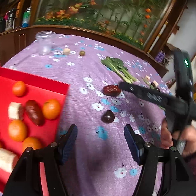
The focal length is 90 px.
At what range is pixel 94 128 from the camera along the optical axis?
17.2 cm

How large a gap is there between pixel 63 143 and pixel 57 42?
0.485 meters

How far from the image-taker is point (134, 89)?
159mm

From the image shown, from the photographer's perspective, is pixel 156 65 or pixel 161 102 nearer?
pixel 161 102

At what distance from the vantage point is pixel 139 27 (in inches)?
39.47

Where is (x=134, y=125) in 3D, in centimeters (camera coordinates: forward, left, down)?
(20.8, -8.9, 6.7)

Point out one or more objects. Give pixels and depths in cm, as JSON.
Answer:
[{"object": "red tray", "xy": [30, 78], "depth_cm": 16.2}, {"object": "dark round fruit", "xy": [107, 116], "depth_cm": 18.2}]

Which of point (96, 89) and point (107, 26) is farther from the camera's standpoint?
point (107, 26)

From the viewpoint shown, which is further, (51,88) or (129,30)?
(129,30)

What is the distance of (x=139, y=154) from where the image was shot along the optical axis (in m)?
0.059

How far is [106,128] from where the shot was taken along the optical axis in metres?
0.180

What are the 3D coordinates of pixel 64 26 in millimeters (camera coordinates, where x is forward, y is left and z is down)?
(849, 423, -903)

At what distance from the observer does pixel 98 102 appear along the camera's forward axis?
0.718 feet

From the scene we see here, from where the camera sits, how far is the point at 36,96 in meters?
0.166

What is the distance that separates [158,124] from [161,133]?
125 millimetres

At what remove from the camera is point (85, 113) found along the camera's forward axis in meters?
0.187

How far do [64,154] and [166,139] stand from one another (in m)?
0.174

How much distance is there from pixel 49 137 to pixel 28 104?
2.57 inches
